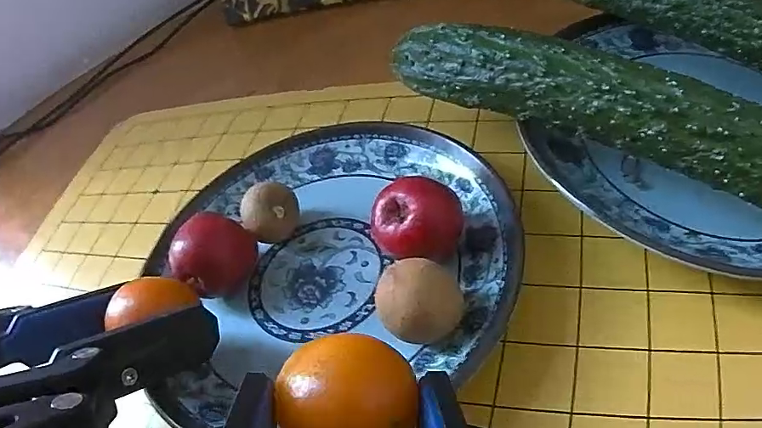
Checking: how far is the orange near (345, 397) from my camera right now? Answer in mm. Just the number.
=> 109
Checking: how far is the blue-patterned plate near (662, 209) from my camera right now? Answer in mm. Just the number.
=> 164
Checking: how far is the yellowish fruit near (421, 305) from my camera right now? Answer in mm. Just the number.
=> 150
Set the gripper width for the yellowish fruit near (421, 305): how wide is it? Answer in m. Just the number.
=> 0.026
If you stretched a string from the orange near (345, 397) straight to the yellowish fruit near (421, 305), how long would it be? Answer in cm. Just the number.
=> 4.9
